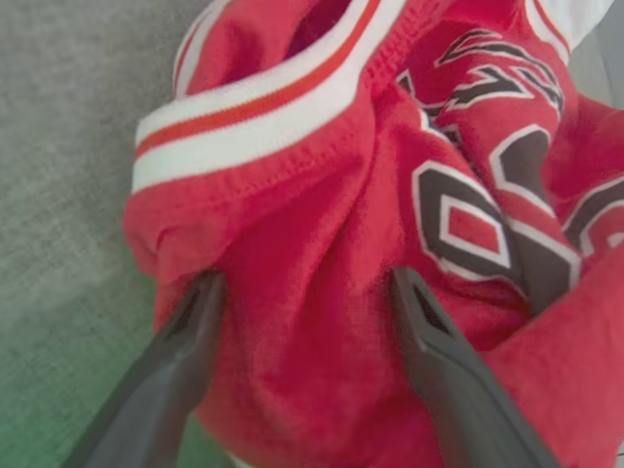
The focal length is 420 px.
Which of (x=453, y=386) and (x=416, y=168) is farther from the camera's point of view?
(x=416, y=168)

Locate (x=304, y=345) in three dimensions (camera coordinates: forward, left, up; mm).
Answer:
(95, 2, -25)

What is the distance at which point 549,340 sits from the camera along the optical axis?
0.083 metres

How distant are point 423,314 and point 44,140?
0.090 metres

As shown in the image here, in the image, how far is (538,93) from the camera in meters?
0.136

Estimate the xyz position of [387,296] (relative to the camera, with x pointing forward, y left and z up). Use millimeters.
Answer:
(99, -18, -15)

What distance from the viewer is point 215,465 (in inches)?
4.46

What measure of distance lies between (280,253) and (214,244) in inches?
0.60

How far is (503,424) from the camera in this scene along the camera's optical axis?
0.212 ft

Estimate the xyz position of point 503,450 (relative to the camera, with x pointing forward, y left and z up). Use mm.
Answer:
(62, -28, -32)

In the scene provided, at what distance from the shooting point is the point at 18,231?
0.283 ft

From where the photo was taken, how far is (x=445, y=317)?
0.275 feet

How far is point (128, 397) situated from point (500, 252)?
0.276 feet

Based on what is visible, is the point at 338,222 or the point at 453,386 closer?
the point at 453,386

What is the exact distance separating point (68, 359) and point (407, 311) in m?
0.074

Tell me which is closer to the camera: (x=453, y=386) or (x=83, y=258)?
(x=453, y=386)

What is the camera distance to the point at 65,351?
91 mm

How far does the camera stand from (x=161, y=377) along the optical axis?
7.3 cm

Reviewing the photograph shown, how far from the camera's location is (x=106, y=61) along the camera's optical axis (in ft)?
0.320

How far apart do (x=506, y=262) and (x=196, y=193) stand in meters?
0.073

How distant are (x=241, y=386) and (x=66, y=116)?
0.237 feet
